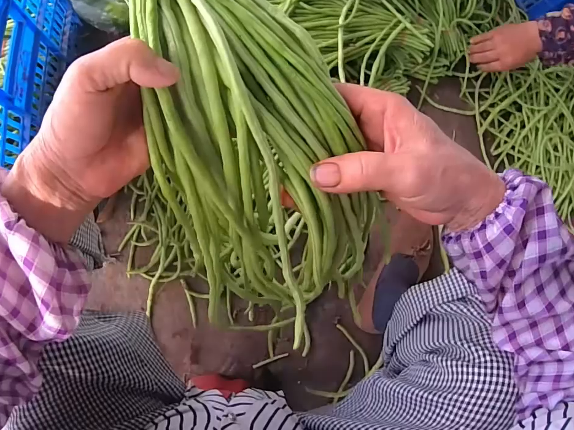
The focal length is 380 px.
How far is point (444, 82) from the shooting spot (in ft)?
2.435

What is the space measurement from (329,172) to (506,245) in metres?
0.120

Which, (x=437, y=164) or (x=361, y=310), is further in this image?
(x=361, y=310)

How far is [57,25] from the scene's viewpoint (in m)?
0.457

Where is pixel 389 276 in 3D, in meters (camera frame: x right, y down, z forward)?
(0.170, 0.100, 0.594)

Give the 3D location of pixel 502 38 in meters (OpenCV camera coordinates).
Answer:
(0.423, -0.311, 0.565)

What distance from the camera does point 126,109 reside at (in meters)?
0.199

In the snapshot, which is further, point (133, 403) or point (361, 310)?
point (361, 310)

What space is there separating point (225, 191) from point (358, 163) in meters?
0.082

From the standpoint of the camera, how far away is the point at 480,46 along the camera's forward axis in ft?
2.030

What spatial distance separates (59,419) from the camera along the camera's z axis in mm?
250

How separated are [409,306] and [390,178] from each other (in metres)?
0.259

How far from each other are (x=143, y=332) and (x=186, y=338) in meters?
0.262

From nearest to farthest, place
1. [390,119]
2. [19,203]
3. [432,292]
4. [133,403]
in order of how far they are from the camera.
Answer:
1. [19,203]
2. [390,119]
3. [133,403]
4. [432,292]

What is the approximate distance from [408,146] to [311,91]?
0.066 meters

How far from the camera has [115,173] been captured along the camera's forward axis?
7.71 inches

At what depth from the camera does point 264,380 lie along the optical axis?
0.626 metres

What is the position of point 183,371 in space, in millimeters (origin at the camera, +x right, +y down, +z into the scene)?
(-170, 278, 605)

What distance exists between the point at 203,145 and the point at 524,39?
2.243ft

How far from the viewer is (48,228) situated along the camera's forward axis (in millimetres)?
185

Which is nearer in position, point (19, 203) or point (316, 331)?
point (19, 203)

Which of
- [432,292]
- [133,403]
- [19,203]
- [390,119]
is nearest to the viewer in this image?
[19,203]

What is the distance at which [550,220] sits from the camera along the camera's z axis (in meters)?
0.197
